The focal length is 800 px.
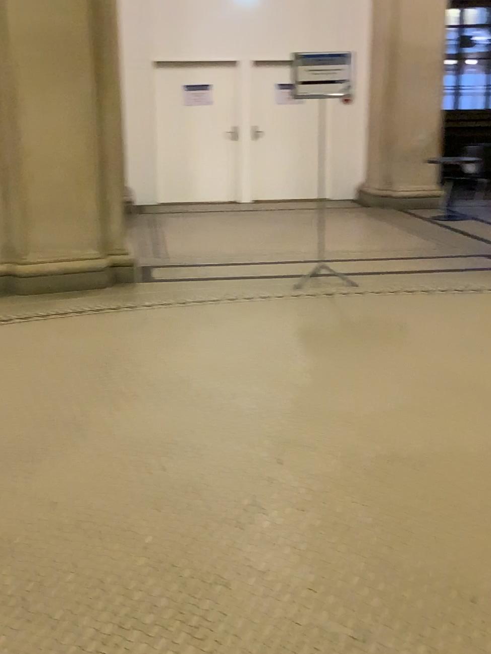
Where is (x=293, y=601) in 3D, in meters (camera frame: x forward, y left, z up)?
(2.29, -0.14, -0.77)

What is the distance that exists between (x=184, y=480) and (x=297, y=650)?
1.01 m

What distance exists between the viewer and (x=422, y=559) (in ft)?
8.19

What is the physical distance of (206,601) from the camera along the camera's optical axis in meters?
2.29

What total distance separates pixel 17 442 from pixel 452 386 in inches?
81.4

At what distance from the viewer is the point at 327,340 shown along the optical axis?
15.3ft

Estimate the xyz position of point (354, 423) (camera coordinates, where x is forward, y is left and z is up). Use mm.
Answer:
(3520, -473, -421)

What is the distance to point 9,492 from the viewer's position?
2.90 metres

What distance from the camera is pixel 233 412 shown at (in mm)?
3658

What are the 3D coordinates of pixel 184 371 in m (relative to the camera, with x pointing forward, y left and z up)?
(4.21, 0.32, -0.23)

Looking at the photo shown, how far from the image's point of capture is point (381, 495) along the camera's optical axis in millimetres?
2894

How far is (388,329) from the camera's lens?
16.0 ft

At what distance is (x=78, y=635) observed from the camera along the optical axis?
2135 mm

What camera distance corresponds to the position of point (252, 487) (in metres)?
2.95
